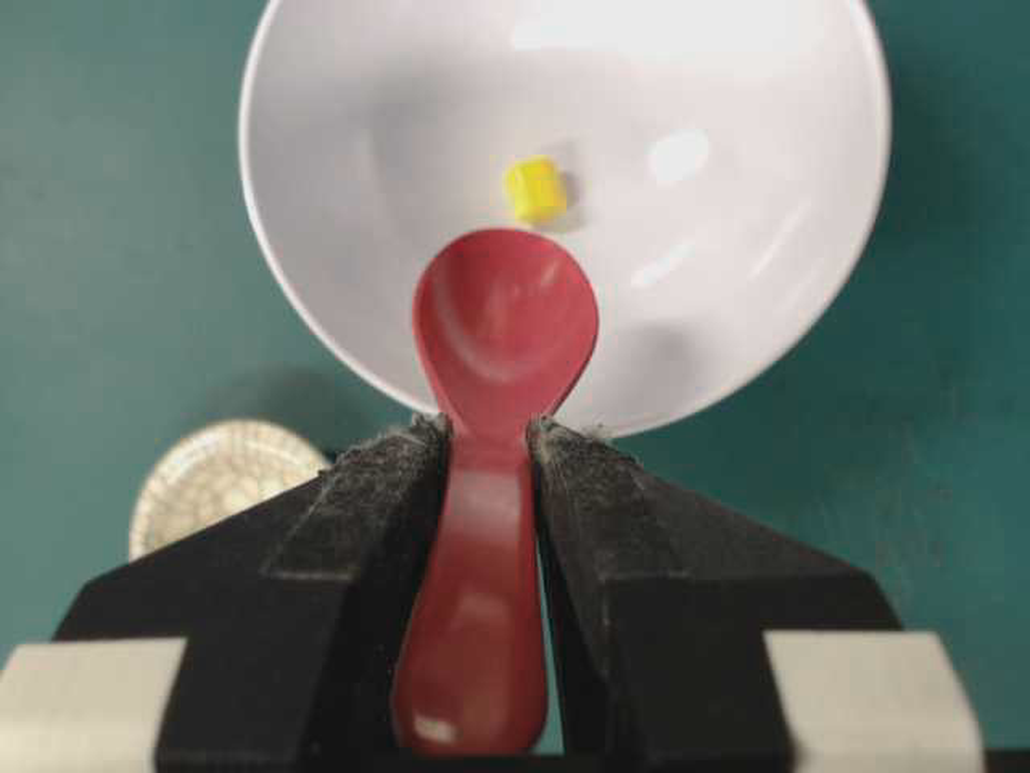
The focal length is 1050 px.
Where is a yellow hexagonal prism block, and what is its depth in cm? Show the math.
Position in the image: (535, 189)
Edge pixels: (504, 191), (567, 191)
Apparent span = 567 - 504 = 63 px
True span ≈ 1.8 cm
Distance = focal length × true span / apparent span = 1050 × 1.8 / 63 = 30.0 cm
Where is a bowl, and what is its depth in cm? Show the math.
Position in the image: (324, 242)
Edge pixels: (250, 218), (874, 218)
Apparent span = 874 - 250 = 624 px
True span ≈ 14.4 cm
Distance = focal length × true span / apparent span = 1050 × 14.4 / 624 = 24.2 cm
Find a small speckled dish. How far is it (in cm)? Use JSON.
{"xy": [218, 474], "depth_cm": 29.0}
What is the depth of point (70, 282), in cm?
32.2
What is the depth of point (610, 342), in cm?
28.2
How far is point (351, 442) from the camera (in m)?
0.312
